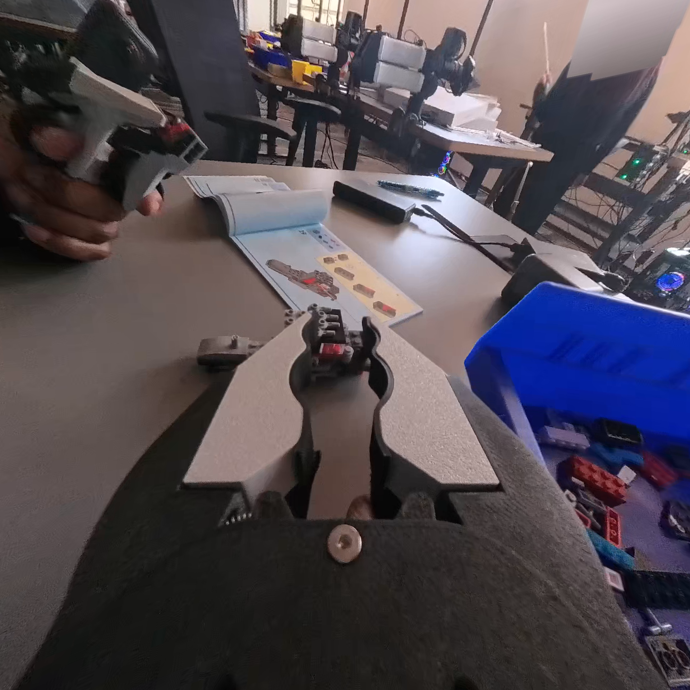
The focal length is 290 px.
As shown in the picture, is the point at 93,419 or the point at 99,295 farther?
the point at 99,295

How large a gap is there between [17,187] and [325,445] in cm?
27.8

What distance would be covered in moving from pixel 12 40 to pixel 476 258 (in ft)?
8.088

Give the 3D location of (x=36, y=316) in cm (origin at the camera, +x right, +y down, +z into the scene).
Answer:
(-22.1, -2.1, 20.7)

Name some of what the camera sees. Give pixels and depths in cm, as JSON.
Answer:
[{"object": "model", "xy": [329, 345], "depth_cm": 19.8}, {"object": "table", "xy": [112, 336], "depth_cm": 20.9}]

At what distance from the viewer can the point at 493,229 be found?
0.524 metres

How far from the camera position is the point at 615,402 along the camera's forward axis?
232 mm

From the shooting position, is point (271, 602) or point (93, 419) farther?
point (93, 419)

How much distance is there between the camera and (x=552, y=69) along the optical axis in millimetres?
2948

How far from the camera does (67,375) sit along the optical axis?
7.19 inches

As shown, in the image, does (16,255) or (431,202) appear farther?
(431,202)

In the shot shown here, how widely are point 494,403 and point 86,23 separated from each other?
408mm

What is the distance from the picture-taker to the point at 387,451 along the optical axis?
0.234 feet

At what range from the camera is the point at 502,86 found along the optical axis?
334.1 cm

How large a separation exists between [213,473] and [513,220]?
196.3 cm

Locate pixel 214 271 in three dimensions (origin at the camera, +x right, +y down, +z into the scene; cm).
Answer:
(-12.8, -7.2, 28.2)

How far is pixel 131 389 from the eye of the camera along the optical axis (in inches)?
7.29

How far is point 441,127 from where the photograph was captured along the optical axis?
3.994 feet
